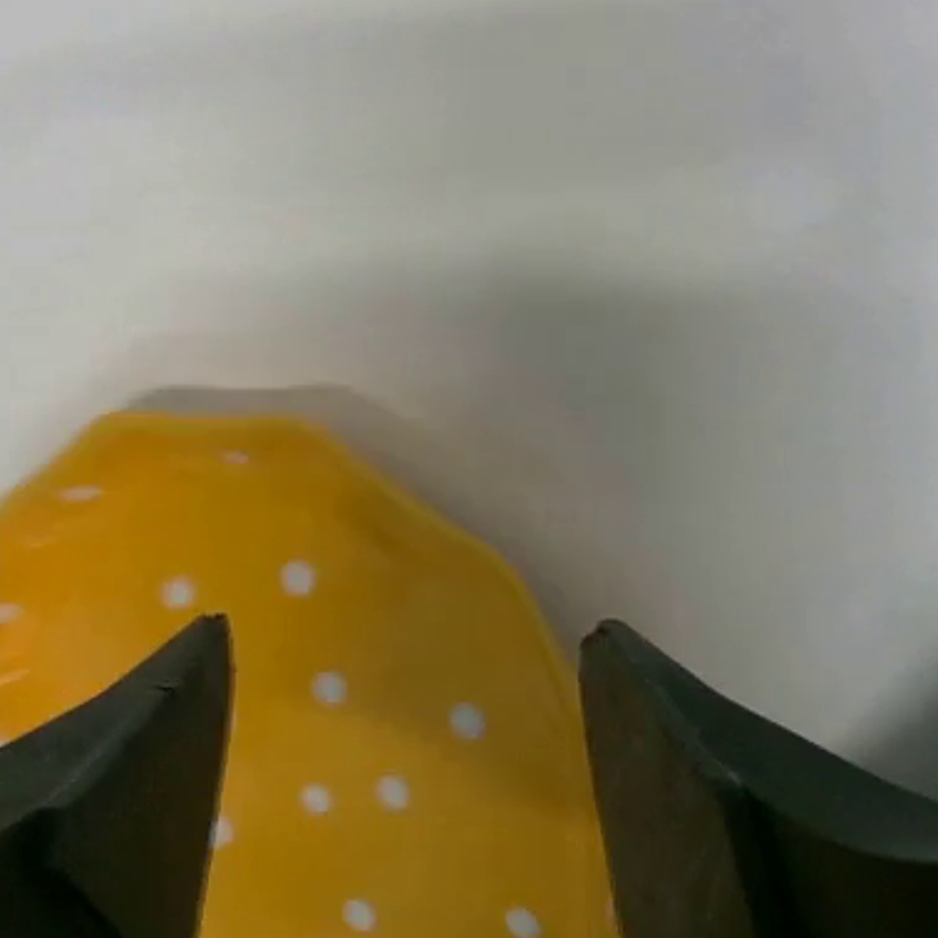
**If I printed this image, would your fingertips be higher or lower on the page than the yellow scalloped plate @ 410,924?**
Higher

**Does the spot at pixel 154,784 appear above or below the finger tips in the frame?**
Below

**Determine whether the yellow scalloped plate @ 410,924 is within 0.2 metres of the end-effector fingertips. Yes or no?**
Yes

